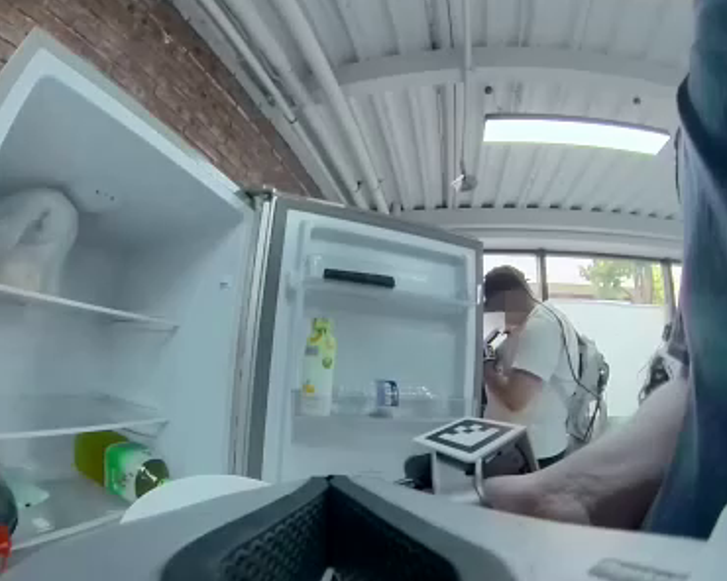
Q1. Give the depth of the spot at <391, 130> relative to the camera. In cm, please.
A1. 222.4

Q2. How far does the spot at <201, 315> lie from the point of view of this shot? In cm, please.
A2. 53.8

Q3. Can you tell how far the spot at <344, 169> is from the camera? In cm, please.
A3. 221.6

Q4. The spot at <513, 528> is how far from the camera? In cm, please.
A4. 6.0

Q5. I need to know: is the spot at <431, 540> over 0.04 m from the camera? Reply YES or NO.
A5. YES

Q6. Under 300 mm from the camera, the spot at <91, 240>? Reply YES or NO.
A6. NO

